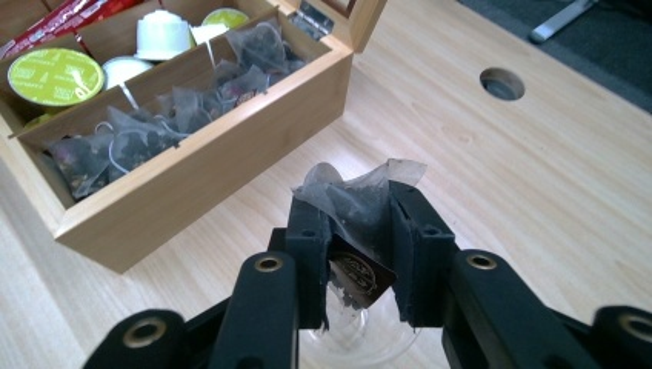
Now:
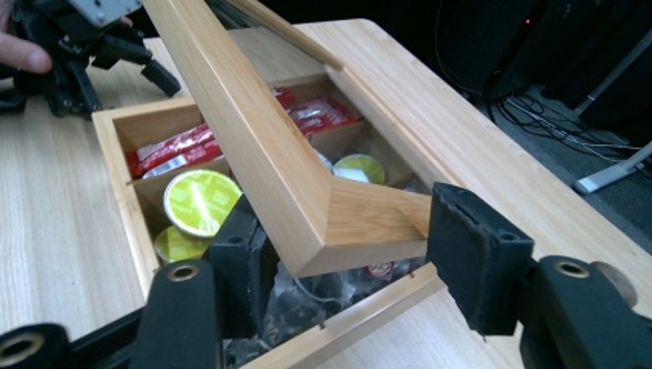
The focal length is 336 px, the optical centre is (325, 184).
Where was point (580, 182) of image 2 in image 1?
[536, 31]
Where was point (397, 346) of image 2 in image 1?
[293, 174]
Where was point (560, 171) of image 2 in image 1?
[515, 25]
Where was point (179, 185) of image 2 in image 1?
[22, 65]
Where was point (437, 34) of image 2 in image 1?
out of view
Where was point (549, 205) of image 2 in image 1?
[446, 28]
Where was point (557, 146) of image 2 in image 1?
out of view
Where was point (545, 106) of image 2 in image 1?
out of view
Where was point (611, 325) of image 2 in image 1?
on the gripper
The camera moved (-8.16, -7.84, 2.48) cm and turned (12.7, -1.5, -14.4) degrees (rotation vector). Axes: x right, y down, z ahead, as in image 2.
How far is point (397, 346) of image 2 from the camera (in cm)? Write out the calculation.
In image 1: (293, 174)
Lens distortion: small
Corrected for the turn = (293, 174) rotated by (-12.7, 1.5, 14.4) degrees = (295, 242)
Shift in y = 242 - 346 = -104 px
Pixels from centre = 242 - 184 = 58 px
Depth = (focal length * move down - pixels from centre * move ahead) / shift = (336 * (-7.84) - 58 * 2.48) / (-104) = (-2634.24 - 143.84) / (-104) = -2778.08 / (-104) = 26.7 cm
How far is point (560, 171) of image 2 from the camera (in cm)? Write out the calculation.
In image 1: (515, 25)
Lens distortion: small
Corrected for the turn = (515, 25) rotated by (-12.7, 1.5, 14.4) degrees = (538, 156)
Shift in x = 538 - 560 = -22 px
Pixels from centre = 538 - 325 = 213 px
Depth = (focal length * move right - pixels from centre * move ahead) / shift = (336 * (-8.16) - 213 * 2.48) / (-22) = (-2741.76 - 528.24) / (-22) = -3270 / (-22) = 148.6 cm
